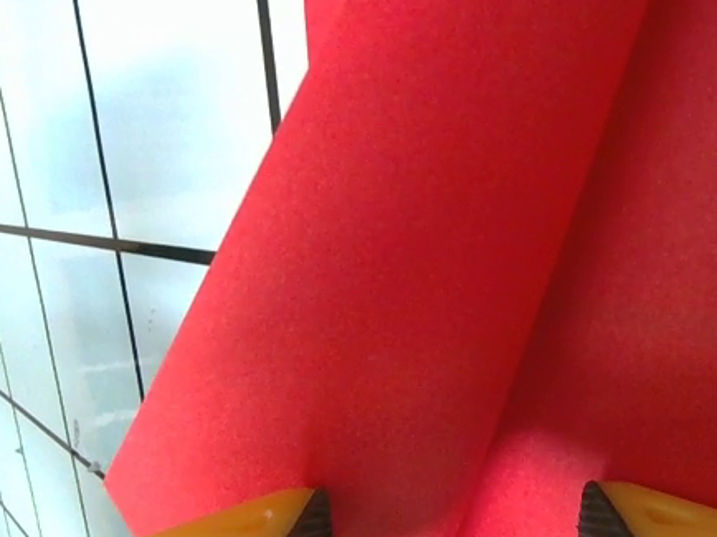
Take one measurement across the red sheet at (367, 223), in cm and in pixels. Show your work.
Actual size ≈ 4.0 cm
Endpoints: (254, 181), (544, 289)
Size in the image = √((544 - 254)² + (289 - 181)²) = 309 px
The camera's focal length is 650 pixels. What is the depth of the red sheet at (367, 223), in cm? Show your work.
Distance = focal length × actual size / size in the image = 650 × 4.0 / 309 = 8.4 cm
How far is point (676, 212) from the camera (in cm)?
7.6
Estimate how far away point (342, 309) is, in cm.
8.5
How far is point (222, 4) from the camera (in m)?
0.137
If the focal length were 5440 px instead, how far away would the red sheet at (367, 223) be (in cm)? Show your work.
Distance = focal length × actual size / size in the image = 5440 × 4.0 / 309 = 70.4 cm
